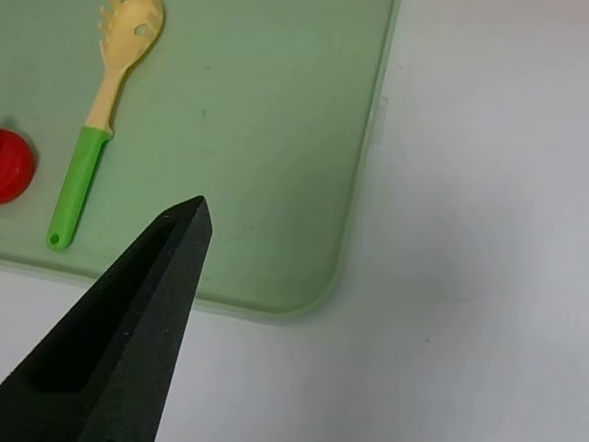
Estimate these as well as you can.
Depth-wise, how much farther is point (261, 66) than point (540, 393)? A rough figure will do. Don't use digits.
Ten centimetres

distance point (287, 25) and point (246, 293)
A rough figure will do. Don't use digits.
Seventeen centimetres

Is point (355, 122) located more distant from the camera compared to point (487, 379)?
Yes

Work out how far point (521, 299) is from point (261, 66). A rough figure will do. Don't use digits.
Twenty-one centimetres

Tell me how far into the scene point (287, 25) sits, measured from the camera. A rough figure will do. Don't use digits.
Thirty-eight centimetres

